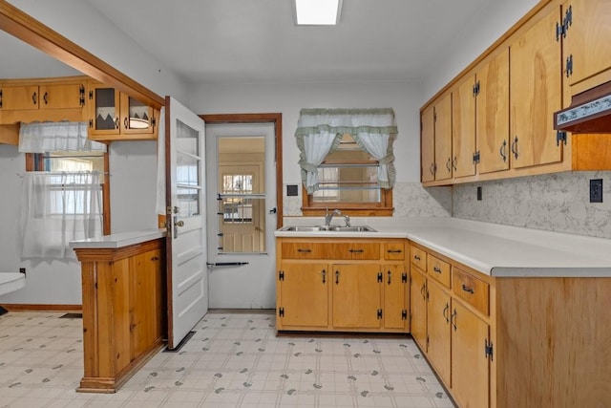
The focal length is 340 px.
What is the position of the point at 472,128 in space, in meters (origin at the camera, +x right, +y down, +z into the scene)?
(1.12, -0.50, 2.30)

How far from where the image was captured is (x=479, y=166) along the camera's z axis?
221 cm

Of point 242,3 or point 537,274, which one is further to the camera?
point 242,3

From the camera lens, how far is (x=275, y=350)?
8.84 feet

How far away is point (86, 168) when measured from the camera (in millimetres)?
3568

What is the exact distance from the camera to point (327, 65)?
3.04m

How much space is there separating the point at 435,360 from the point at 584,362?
0.96 meters

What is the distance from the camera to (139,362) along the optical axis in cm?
243

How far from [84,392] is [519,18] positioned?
3247mm

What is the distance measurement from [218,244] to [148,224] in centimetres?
71

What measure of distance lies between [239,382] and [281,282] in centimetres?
89

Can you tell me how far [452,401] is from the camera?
2.00 m

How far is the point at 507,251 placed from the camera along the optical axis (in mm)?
1750

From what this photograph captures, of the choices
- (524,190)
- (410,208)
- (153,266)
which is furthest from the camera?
(410,208)

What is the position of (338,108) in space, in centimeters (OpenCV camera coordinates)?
(33, -96, 346)

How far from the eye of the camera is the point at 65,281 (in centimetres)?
362

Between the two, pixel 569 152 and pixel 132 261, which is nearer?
pixel 569 152

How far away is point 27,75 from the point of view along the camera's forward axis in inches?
122

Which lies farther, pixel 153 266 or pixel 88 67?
pixel 153 266

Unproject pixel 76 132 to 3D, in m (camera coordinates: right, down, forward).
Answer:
(-2.31, -0.72, 3.48)

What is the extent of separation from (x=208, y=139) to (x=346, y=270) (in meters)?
1.99

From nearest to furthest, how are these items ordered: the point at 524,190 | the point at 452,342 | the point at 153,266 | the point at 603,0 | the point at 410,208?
the point at 603,0, the point at 452,342, the point at 524,190, the point at 153,266, the point at 410,208

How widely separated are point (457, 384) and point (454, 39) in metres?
2.30
